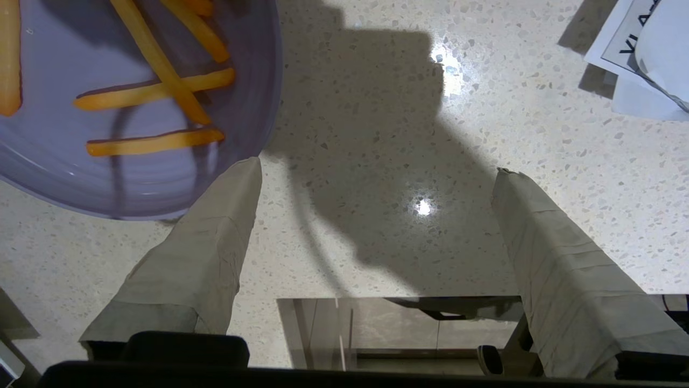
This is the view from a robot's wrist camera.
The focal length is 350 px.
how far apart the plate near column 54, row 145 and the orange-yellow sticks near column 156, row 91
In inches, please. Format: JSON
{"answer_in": 3.1}
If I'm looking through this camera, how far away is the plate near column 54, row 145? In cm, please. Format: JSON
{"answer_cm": 20.5}
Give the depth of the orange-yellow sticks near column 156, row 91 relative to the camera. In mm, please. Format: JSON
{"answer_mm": 185}
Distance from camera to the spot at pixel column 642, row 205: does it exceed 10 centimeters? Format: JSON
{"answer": true}
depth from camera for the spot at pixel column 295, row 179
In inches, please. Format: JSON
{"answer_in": 8.5}
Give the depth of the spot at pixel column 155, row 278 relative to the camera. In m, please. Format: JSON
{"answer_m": 0.075}
